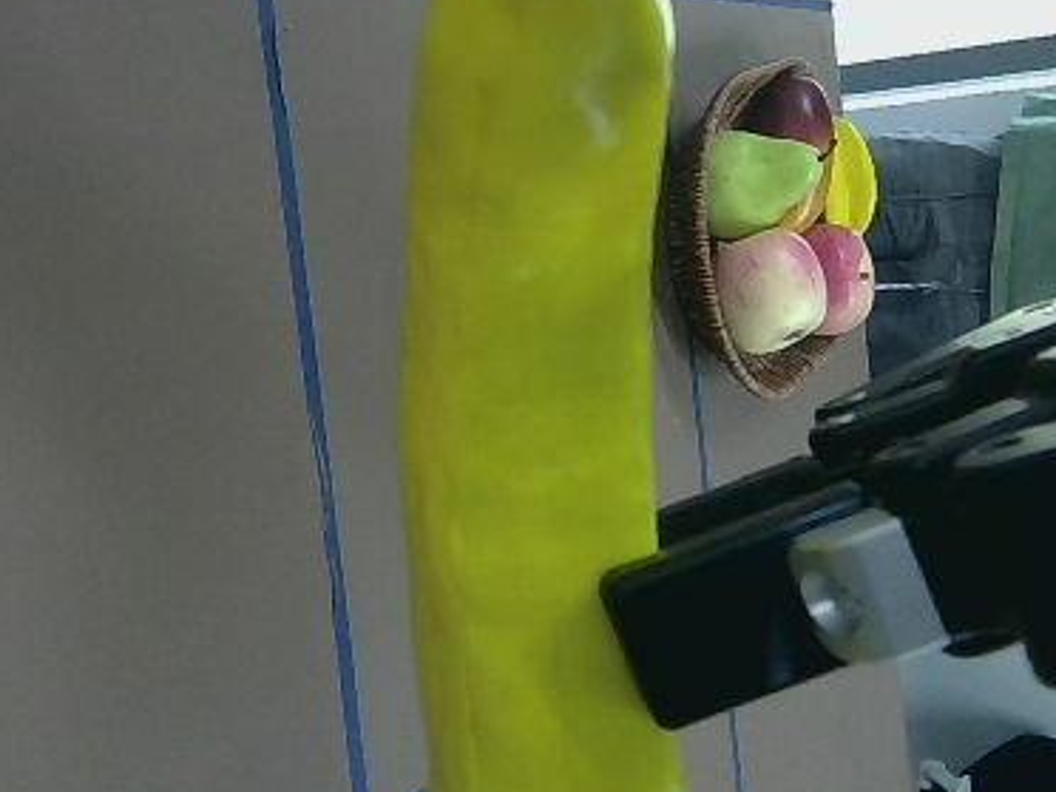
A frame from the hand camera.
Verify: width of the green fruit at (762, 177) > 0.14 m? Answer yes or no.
no
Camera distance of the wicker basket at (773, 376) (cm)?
93.0 cm
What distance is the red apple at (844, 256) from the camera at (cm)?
94.8 cm
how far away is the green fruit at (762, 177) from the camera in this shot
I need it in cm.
86.1 cm
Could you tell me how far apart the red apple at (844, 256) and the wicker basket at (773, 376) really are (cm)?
10.2 cm
